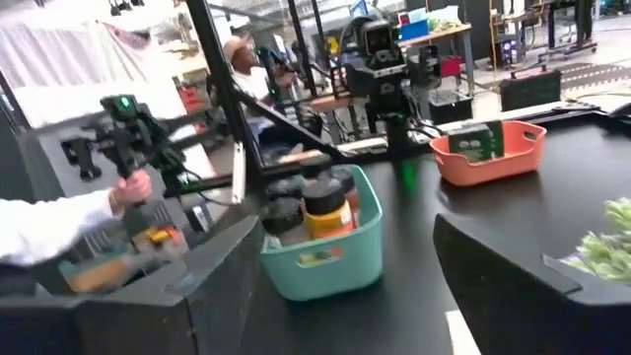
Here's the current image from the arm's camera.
[request] Where along the depth axis is the surface at (412, 210), counting from the camera? In cm, please. A rough figure will do. Format: JSON
[reply] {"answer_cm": 47}
[request] How far do you reckon the surface at (245, 230) is from the surface at (419, 73)? In cm, please. A rough figure will do. Format: JSON
[reply] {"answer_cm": 48}
[request] Between the surface at (500, 49) and the surface at (93, 37), what's the distance? In cm, please. A rough figure will do. Format: JSON
[reply] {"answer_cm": 471}
[request] Check: the surface at (521, 291) nearer than 4 cm to camera? Format: JSON
[reply] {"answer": false}
[request] In terms of distance to the camera, which is greater: the surface at (93, 37) or the surface at (419, 73)? Format: JSON
[reply] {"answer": "surface at (93, 37)"}
